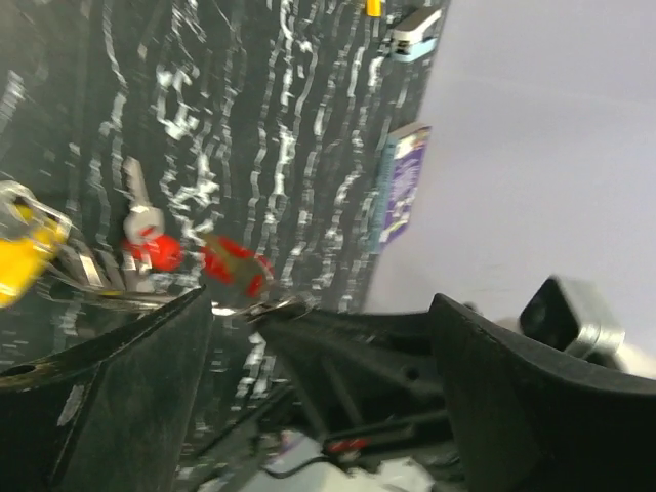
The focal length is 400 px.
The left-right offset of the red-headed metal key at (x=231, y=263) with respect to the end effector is five centimetres to the left.
